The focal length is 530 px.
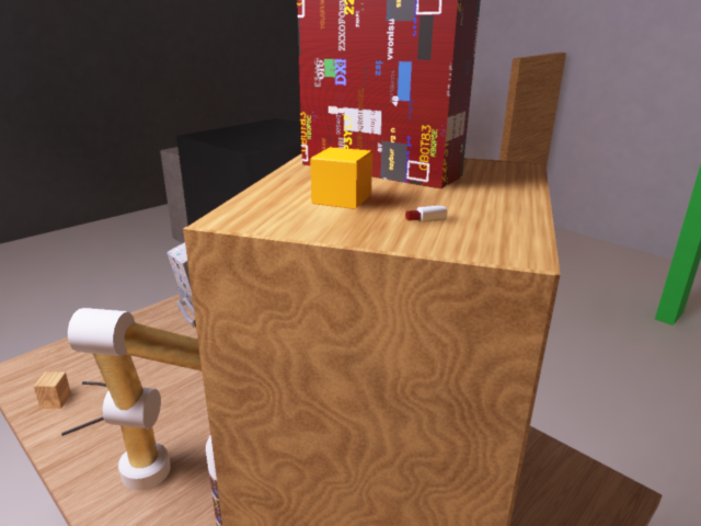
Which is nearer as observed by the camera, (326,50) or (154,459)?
(326,50)

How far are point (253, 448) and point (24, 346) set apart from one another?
2.334 metres

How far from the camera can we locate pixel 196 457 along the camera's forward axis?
3.120ft

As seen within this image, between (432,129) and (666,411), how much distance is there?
202.9 centimetres

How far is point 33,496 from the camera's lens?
5.374 feet

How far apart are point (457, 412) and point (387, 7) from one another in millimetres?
405

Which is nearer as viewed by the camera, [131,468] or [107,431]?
[131,468]

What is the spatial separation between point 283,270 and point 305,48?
0.302 meters

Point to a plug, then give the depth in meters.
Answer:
(427, 214), 0.488 meters

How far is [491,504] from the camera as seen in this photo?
1.648 ft

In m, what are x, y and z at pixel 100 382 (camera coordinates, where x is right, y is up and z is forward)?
(-0.552, -0.265, 1.125)

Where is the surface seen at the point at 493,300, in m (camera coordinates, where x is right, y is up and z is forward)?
(0.110, -0.029, 0.418)

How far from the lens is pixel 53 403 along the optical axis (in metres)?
1.050

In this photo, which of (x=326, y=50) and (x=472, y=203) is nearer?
(x=472, y=203)

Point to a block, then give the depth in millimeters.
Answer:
(53, 390), 1036 millimeters

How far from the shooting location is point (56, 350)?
124.5 cm

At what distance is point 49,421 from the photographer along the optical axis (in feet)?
3.355

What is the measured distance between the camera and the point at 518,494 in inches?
35.60

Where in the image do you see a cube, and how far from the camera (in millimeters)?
(341,178), 516 millimeters

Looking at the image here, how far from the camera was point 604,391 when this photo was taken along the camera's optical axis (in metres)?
2.207
